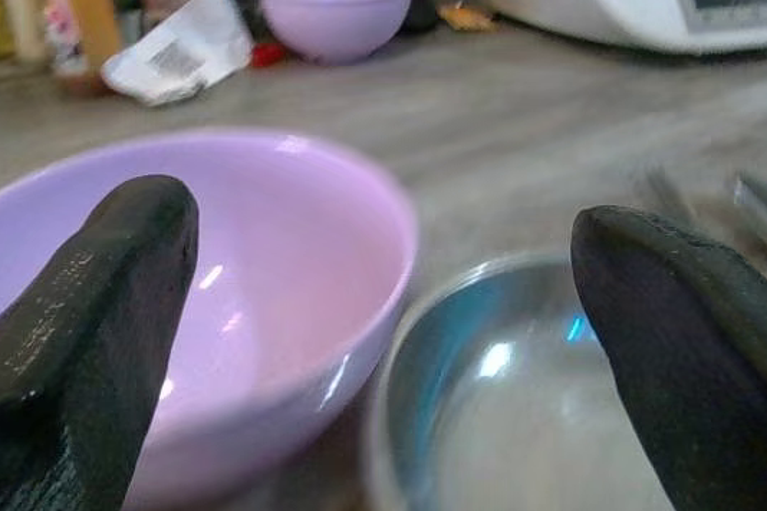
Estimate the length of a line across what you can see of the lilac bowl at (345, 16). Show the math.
True span ≈ 12.3 cm
Opposite edges: (266, 16), (405, 16)
Span in the image = 405 - 266 = 139 px
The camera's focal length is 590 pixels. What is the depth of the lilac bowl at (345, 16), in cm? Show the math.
Depth = focal length · true span / span in the image = 590 · 12.3 / 139 = 52.2 cm
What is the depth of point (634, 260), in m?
0.08
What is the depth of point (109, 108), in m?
0.44
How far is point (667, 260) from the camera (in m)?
0.08
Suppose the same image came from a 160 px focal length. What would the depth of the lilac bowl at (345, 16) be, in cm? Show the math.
Depth = focal length · true span / span in the image = 160 · 12.3 / 139 = 14.2 cm
